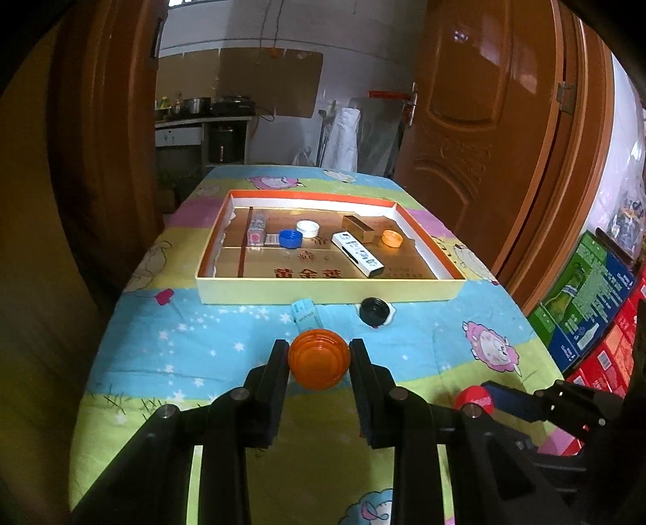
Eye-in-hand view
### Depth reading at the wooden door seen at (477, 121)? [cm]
57.4 cm.

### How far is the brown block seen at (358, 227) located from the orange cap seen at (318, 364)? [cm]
25.9 cm.

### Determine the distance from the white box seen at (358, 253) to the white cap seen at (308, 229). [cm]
7.6 cm.

